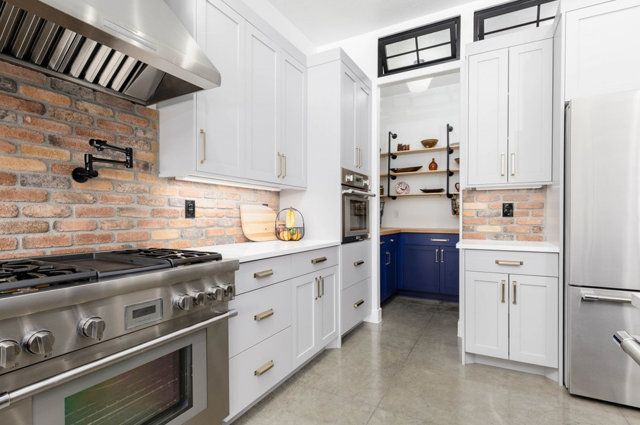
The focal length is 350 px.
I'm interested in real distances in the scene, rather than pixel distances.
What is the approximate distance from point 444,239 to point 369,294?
1.49 meters

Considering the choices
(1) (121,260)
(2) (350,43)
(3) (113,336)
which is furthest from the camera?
(2) (350,43)

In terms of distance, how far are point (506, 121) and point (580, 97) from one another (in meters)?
0.63

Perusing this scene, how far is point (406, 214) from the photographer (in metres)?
5.34

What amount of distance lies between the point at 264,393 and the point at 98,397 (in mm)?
1024

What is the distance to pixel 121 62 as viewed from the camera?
159 centimetres

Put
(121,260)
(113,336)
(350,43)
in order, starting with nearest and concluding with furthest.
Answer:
(113,336) < (121,260) < (350,43)

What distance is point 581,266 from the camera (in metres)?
2.20

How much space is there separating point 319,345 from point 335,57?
7.72 ft

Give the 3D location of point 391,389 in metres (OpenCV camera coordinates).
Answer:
(0.45, 1.13, 2.23)

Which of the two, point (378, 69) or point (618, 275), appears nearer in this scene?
point (618, 275)

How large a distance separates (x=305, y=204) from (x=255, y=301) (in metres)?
1.34

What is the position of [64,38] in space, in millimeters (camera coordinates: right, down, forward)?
(-1041, -709, 1364)

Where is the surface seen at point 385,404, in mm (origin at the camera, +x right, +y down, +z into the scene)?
(383, 1131, 2053)

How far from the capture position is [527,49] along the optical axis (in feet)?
9.06

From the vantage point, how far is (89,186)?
1.67 metres

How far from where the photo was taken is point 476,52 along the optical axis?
292cm

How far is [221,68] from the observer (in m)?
2.06

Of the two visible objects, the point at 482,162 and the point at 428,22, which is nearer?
the point at 482,162

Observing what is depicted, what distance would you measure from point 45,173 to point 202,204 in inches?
37.5

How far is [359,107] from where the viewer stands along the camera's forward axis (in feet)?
11.1

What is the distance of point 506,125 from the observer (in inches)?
112
